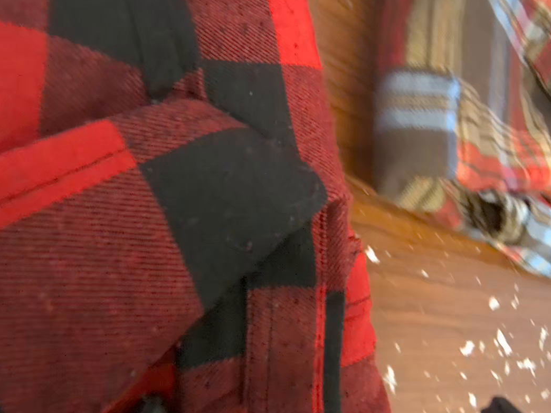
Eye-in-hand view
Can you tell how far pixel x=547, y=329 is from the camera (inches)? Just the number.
8.4
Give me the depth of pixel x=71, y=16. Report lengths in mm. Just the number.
91
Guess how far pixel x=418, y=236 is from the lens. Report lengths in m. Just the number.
0.163
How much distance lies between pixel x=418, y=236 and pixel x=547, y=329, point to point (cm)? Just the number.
13.5
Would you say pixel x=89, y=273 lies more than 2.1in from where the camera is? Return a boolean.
true
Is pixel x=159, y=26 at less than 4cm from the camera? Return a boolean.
false
